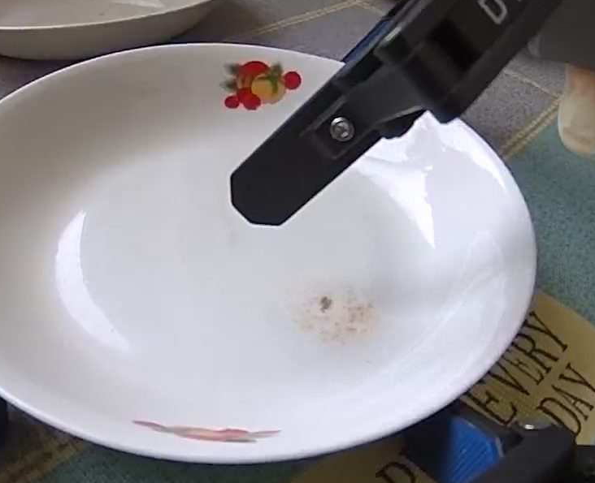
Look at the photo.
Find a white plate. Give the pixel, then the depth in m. column 214, row 258, 0.184 metres
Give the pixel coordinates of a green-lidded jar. green-lidded jar not visible
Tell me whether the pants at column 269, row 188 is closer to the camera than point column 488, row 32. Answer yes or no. not in this picture
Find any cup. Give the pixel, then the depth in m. not in this picture
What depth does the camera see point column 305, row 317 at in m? 0.170 metres
